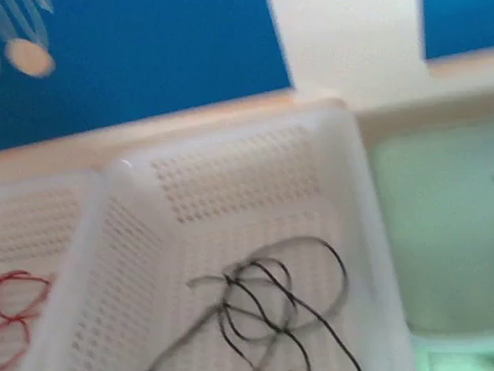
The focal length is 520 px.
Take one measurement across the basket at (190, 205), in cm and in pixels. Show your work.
True span ~ 26.1 cm
Edges: (51, 355), (394, 278)
Apparent span = sqrt((394 - 51)**2 + (355 - 278)**2) = 352 px
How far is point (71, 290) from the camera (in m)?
0.42
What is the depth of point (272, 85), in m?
0.49
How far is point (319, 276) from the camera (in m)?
0.50
